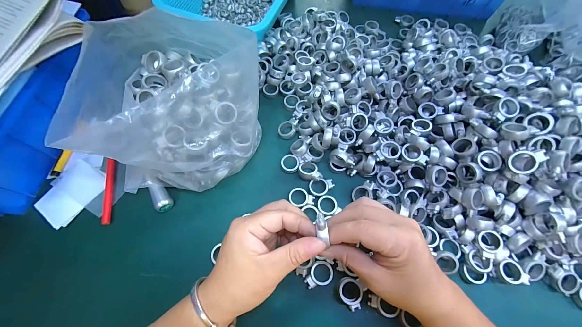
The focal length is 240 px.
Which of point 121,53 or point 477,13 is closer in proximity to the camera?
point 121,53

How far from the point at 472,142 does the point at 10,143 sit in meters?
0.542

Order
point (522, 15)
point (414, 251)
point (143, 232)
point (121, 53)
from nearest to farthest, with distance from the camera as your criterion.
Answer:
point (414, 251)
point (121, 53)
point (143, 232)
point (522, 15)

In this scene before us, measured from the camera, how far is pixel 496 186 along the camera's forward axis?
28.7 cm

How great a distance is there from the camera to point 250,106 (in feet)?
0.957

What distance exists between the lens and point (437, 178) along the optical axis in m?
0.315

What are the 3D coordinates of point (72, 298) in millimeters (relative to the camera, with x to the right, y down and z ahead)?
(-251, 154, 280)

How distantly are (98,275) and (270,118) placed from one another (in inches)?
11.65

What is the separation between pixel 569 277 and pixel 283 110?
409mm

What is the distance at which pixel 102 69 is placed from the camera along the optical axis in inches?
9.98

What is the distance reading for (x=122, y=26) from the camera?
24.5 centimetres

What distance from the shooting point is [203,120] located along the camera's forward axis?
27.0cm

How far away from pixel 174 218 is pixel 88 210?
4.40 inches

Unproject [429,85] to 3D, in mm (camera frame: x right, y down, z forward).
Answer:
(199, -113, 352)

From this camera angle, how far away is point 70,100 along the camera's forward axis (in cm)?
23.1

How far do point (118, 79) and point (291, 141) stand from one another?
21.9 centimetres

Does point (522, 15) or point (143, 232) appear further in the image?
point (522, 15)

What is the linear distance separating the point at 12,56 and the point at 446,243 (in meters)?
0.538

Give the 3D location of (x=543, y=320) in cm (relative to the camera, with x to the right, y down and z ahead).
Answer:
(27.7, 17.2, 26.8)

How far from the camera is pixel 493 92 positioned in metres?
0.317

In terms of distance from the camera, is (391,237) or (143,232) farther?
(143,232)

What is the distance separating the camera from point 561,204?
27.4 cm

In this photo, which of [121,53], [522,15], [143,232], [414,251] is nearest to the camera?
[414,251]
